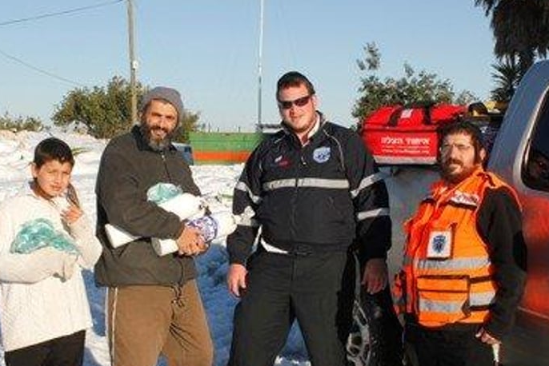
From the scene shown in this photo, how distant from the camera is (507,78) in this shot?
15329mm

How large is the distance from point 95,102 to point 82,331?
4076cm

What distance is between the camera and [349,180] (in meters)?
4.06

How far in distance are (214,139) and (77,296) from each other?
19.5 metres

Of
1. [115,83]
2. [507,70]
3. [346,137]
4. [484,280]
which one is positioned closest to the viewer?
[484,280]

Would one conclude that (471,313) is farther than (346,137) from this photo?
No

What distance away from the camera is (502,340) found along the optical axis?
3604mm

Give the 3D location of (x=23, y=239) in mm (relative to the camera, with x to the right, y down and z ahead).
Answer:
(-1065, 239, 3431)

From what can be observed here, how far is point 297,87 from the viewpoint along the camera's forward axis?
4.05 meters

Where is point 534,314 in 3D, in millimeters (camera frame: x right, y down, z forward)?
(1098, 558, 3460)

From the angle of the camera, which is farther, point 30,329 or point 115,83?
point 115,83

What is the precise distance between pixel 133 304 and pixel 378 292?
127 centimetres

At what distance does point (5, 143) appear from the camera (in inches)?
1307

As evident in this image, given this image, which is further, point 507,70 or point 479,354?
point 507,70

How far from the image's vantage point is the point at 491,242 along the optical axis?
10.4 feet

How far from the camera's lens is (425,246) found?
3319mm

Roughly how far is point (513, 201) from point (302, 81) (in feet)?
4.29

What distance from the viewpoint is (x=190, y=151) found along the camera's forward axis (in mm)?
23767

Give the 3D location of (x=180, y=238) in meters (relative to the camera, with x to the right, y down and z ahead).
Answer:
(-0.43, 0.25, 3.70)

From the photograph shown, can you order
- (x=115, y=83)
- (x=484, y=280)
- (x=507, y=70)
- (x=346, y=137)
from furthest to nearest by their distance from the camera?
(x=115, y=83), (x=507, y=70), (x=346, y=137), (x=484, y=280)

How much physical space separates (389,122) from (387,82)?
16444mm

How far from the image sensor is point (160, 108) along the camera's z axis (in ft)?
12.2

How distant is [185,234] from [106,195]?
15.7 inches
